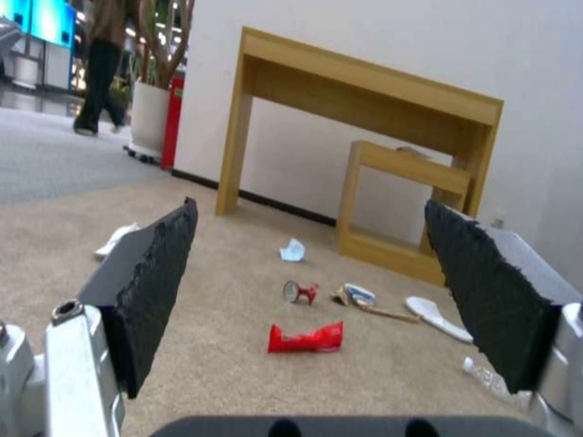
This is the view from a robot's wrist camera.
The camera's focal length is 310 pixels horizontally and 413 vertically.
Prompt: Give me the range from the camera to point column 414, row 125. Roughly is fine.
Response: ~6 feet

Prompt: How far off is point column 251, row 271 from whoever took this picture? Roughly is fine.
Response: ~4 feet

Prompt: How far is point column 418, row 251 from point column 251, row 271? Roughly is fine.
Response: ~4 feet

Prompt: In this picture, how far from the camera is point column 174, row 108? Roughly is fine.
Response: ~8 feet

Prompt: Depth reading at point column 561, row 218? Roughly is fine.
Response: ~7 feet

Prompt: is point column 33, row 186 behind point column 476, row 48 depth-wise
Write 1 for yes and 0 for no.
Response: 0

